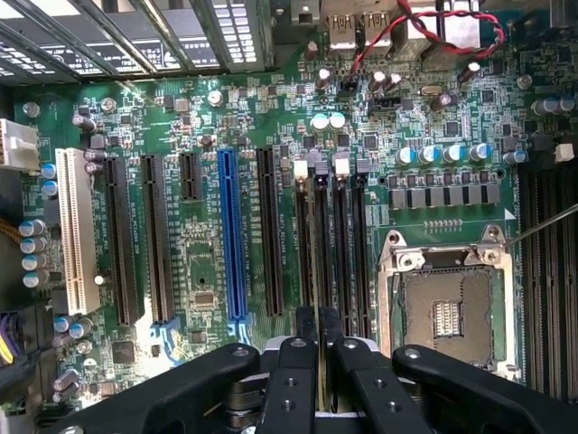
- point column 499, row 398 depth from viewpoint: 8.0 centimeters
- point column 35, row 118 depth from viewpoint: 19.3 centimeters
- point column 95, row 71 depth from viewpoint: 18.5 centimeters
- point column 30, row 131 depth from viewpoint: 18.7 centimeters
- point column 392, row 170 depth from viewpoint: 19.7 centimeters
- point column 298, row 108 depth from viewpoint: 19.5 centimeters
